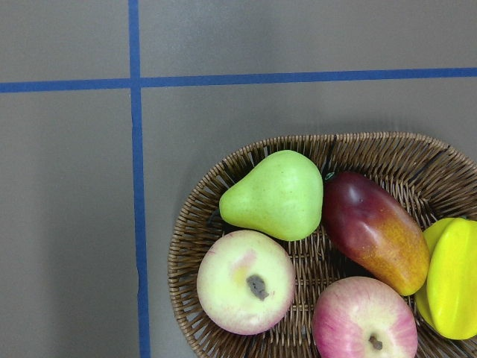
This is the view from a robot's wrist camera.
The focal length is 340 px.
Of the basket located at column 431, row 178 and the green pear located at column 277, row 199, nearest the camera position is the green pear.
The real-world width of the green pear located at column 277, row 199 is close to 3 in.
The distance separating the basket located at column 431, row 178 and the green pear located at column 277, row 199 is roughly 6 in.
